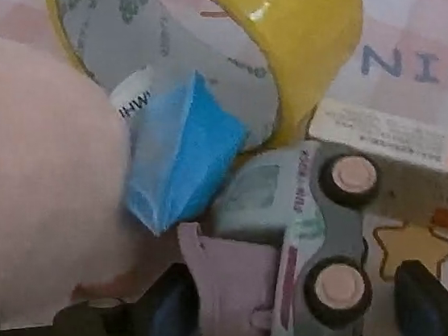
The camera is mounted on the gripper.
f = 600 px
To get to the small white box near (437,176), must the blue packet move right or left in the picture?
right

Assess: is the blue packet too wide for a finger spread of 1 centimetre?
yes

